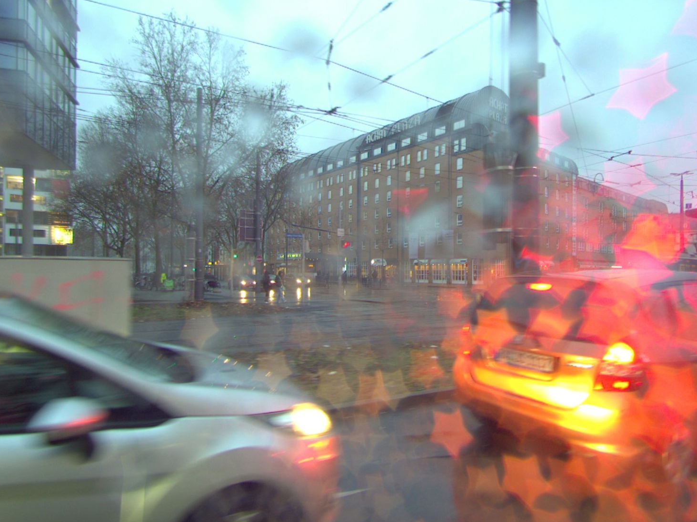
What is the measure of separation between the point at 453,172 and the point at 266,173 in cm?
4047

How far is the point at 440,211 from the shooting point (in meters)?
75.8

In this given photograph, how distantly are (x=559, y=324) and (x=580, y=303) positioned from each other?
35 centimetres

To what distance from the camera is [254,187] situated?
1526 inches

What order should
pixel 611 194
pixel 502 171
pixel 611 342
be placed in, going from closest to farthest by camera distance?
pixel 611 342, pixel 502 171, pixel 611 194

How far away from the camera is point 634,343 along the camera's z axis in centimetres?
321

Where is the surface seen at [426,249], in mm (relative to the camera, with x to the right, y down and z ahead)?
(11699, -1736, 72152)

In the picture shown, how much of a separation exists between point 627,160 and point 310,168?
13.0 metres

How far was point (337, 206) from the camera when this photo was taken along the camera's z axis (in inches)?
876

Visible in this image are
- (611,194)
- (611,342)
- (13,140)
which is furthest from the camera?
(13,140)

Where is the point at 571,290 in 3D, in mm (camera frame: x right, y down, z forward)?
(1808, 233, 3962)

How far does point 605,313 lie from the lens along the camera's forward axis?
3.41 metres

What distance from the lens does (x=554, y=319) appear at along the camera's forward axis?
13.2 feet

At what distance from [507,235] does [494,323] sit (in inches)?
150

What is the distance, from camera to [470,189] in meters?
7.52

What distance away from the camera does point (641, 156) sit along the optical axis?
12.4m

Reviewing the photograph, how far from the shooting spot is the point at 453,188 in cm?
7380

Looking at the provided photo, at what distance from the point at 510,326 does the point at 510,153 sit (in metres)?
4.29

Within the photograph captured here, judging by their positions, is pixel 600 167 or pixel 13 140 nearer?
pixel 600 167

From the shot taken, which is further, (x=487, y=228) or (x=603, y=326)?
(x=487, y=228)

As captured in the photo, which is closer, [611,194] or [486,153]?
[486,153]

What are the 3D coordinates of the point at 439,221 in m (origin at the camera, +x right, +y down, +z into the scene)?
(14.37, -5.99, 75.70)

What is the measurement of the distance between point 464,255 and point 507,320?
4.01 meters
